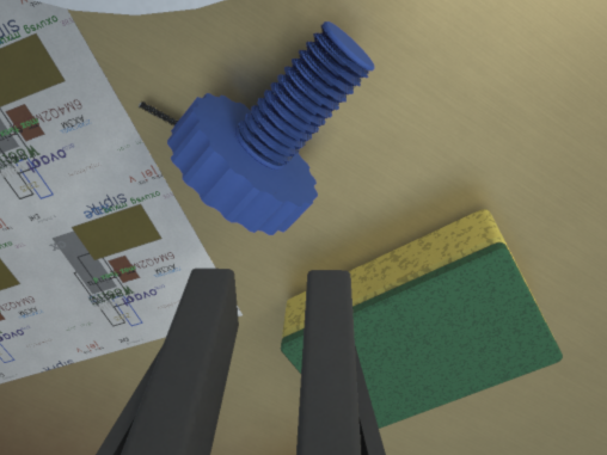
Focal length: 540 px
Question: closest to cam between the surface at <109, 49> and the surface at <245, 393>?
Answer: The surface at <109, 49>.

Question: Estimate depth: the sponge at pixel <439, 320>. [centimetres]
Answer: 19.2 centimeters.

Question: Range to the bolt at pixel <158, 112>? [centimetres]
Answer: 18.4 centimeters.

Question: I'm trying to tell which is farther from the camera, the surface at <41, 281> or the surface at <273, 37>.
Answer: The surface at <41, 281>.

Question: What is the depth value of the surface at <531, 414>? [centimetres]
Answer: 25.7 centimeters.

